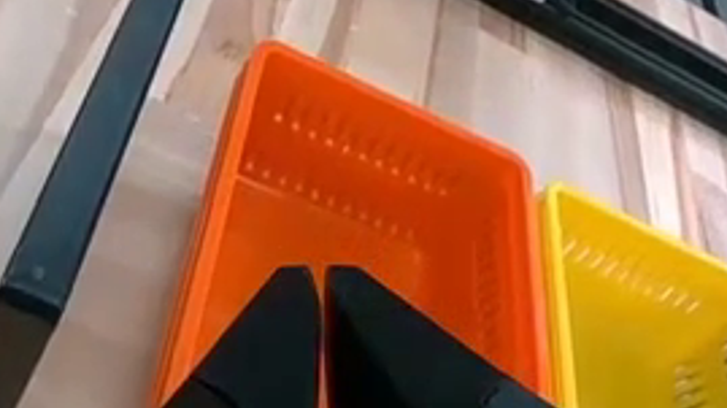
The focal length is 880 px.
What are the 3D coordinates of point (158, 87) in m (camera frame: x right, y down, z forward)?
(-0.103, -0.058, 0.427)

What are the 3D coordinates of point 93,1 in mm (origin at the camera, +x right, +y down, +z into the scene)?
(-141, -106, 441)

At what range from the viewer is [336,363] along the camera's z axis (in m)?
0.09

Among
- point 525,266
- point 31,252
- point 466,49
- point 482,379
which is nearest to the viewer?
point 482,379

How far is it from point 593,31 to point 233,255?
43.4cm

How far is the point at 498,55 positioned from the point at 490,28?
0.092 feet

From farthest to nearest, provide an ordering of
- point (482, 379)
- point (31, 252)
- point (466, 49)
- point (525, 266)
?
point (466, 49) → point (525, 266) → point (31, 252) → point (482, 379)

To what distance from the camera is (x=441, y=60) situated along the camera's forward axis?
1.875 ft

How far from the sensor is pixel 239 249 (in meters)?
0.32

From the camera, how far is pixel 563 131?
59.3 cm

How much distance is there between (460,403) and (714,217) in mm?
591

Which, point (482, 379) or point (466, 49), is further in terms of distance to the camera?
point (466, 49)

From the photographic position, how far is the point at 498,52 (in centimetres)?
61.5

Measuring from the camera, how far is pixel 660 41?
28.10 inches

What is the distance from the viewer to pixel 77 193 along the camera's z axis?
150 millimetres

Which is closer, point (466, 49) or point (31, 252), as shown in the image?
point (31, 252)

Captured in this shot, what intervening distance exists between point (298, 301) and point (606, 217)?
28.3 centimetres

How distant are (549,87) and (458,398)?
1.855ft

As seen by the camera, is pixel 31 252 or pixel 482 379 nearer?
pixel 482 379

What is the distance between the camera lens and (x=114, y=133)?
162 mm

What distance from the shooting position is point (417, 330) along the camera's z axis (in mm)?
87

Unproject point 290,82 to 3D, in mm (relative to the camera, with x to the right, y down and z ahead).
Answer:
(-27, -43, 312)

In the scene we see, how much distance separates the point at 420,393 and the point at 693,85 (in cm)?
67.2
